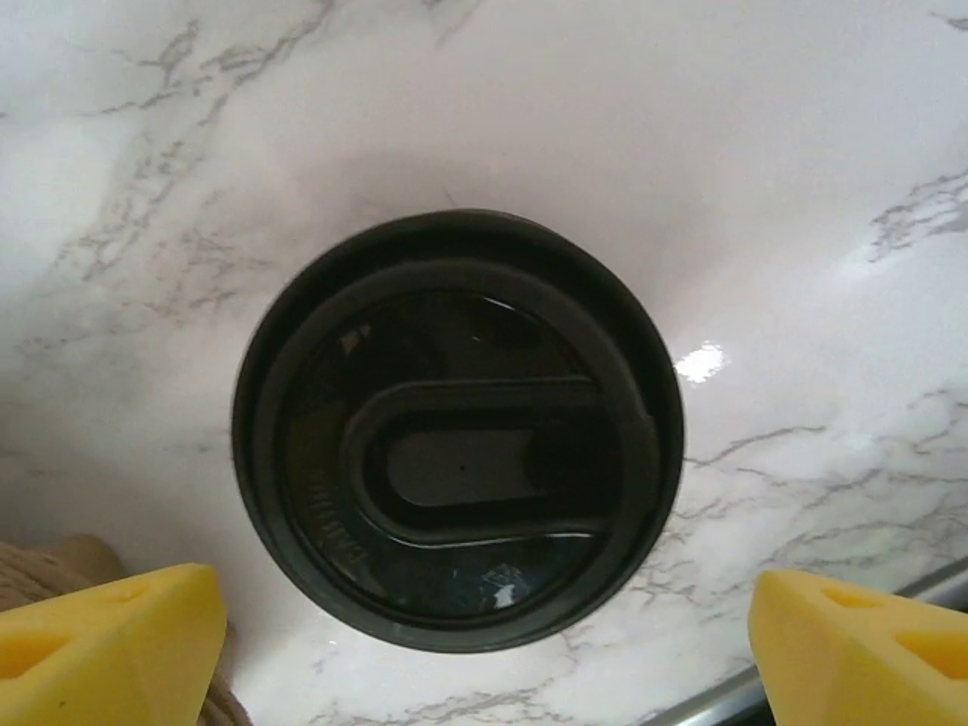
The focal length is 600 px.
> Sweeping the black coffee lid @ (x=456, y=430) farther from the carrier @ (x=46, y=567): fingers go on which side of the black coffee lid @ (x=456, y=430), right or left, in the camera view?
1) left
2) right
1
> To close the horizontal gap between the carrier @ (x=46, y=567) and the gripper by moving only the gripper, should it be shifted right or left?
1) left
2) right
1
